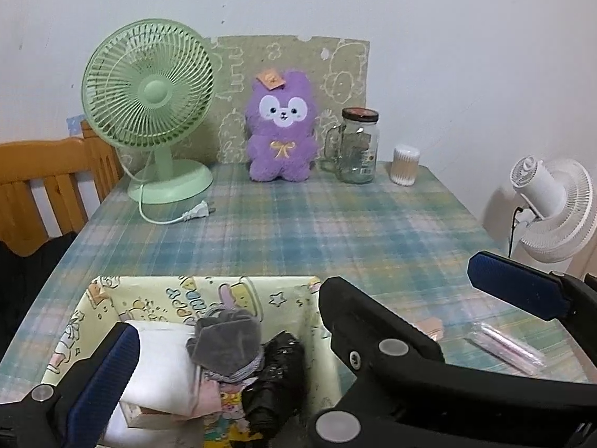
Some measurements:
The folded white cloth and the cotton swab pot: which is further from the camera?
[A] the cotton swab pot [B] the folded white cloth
A
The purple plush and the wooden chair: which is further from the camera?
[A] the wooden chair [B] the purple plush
A
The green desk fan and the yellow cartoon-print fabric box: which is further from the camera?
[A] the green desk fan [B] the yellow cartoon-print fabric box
A
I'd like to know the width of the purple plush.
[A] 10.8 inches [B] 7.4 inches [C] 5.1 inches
C
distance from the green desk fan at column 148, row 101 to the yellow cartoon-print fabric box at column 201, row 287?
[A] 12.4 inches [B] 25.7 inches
A
